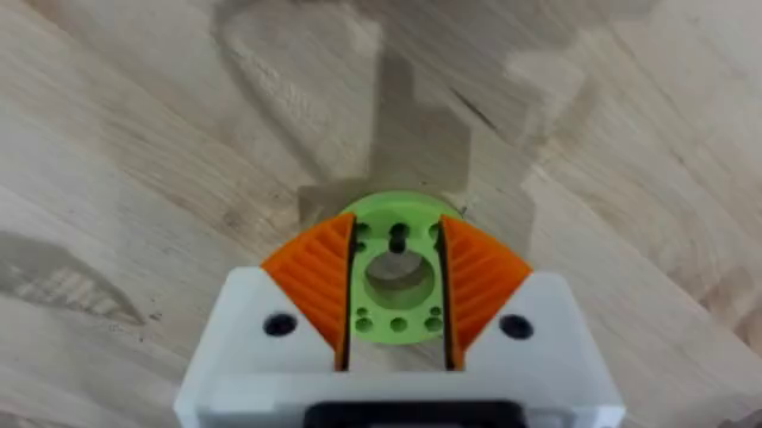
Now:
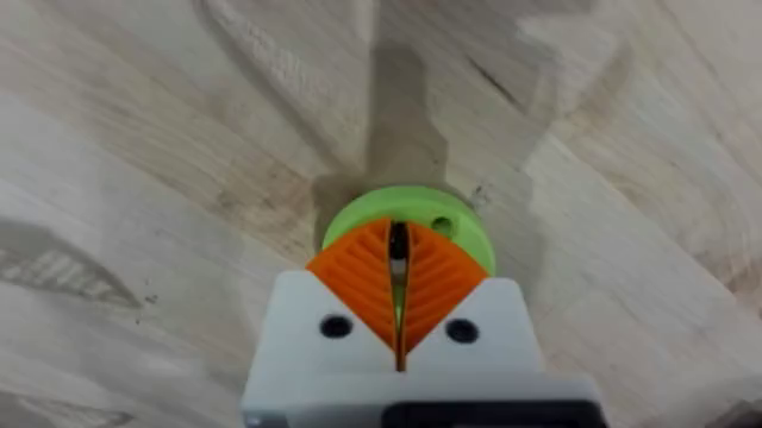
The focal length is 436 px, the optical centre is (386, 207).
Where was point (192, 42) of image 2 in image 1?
[206, 75]
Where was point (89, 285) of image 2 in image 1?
[97, 303]
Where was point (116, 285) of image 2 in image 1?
[123, 303]
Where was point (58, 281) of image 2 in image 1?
[68, 298]
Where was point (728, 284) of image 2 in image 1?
[701, 301]
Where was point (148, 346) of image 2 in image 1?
[149, 364]
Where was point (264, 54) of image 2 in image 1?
[271, 86]
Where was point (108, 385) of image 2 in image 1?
[108, 405]
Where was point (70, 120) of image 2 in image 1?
[92, 145]
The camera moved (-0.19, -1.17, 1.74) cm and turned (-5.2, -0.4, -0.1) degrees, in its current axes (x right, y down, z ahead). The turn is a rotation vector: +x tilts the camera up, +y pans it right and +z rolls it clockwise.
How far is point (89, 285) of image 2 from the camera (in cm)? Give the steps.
Same point in image 1: (97, 303)
Lens distortion: small
Corrected for the turn = (97, 303) rotated by (5.2, 0.4, 0.1) degrees = (106, 261)
Shift in y = 261 − 285 = -24 px
Pixels from centre = 261 − 207 = 54 px
Depth = (focal length × move down − pixels from centre × move ahead) / shift = (436 × (-1.17) − 54 × 1.74) / (-24) = (-510.12 − 93.96) / (-24) = -604.08 / (-24) = 25.2 cm
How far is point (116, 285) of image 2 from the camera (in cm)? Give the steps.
Same point in image 1: (123, 303)
Lens distortion: small
Corrected for the turn = (123, 303) rotated by (5.2, 0.4, 0.1) degrees = (131, 261)
Shift in y = 261 − 285 = -24 px
Pixels from centre = 261 − 207 = 54 px
Depth = (focal length × move down − pixels from centre × move ahead) / shift = (436 × (-1.17) − 54 × 1.74) / (-24) = (-510.12 − 93.96) / (-24) = -604.08 / (-24) = 25.2 cm
